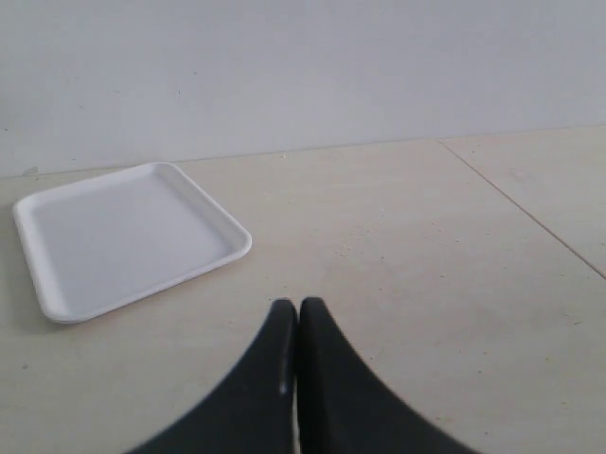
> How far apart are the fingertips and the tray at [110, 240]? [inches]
17.0in
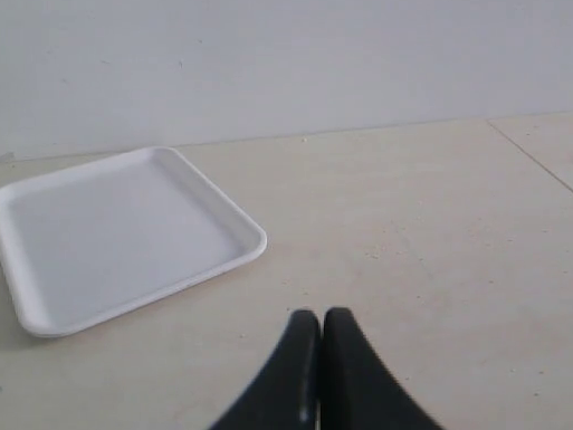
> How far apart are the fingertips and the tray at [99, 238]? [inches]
17.0in
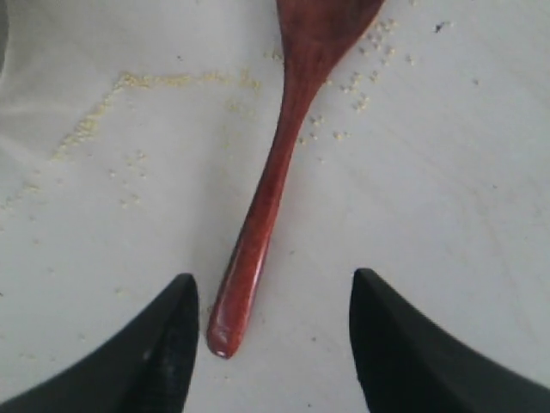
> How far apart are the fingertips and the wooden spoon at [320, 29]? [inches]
3.9in
